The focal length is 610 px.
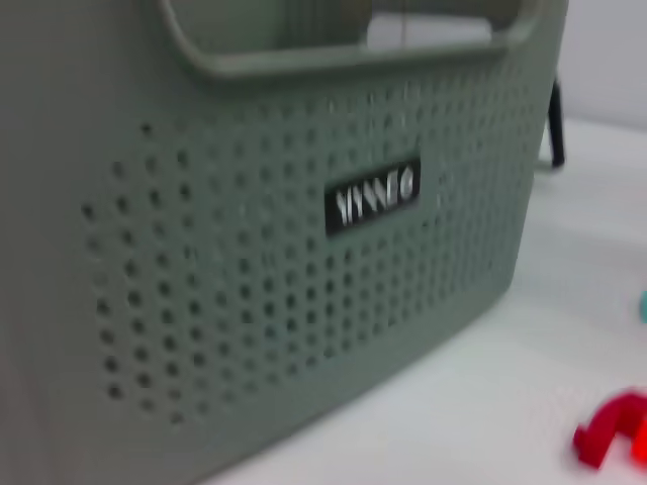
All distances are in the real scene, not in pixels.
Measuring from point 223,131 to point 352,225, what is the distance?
7.4cm

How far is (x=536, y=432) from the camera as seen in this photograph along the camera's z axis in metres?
0.282

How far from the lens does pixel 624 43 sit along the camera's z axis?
863mm

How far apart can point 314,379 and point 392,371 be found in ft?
0.202

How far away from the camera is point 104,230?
184 mm

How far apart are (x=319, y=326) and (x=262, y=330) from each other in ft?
0.099

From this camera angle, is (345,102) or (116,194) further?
(345,102)

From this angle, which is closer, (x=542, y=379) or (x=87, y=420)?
(x=87, y=420)

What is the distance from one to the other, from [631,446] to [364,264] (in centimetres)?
14.3

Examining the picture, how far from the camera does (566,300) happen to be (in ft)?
1.311

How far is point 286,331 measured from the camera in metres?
0.245

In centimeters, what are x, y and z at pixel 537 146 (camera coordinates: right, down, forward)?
(12.5, -5.8, 35.3)

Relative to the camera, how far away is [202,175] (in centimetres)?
19.8

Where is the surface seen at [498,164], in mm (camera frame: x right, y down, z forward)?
(95, -43, 324)

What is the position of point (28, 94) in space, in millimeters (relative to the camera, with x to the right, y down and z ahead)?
(-73, -39, 158)

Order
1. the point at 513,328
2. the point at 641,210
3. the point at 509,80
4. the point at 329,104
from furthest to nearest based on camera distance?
the point at 641,210 > the point at 513,328 > the point at 509,80 > the point at 329,104

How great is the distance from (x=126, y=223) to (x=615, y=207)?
0.505 metres

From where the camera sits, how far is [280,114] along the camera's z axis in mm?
210

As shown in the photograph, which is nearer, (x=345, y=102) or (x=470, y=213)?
(x=345, y=102)

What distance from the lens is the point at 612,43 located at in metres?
0.874

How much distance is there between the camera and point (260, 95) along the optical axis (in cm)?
20.1

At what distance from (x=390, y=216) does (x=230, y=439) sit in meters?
0.113

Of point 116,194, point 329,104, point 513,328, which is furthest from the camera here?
point 513,328
